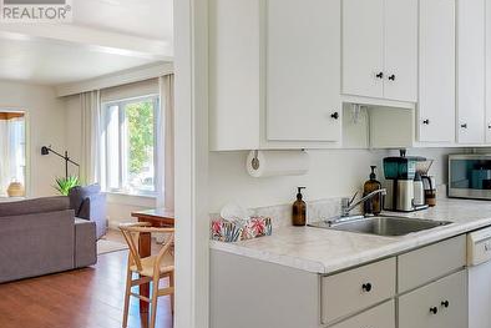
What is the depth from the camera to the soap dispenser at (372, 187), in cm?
271.9
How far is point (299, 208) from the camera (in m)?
2.320
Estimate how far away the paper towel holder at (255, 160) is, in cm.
204.1
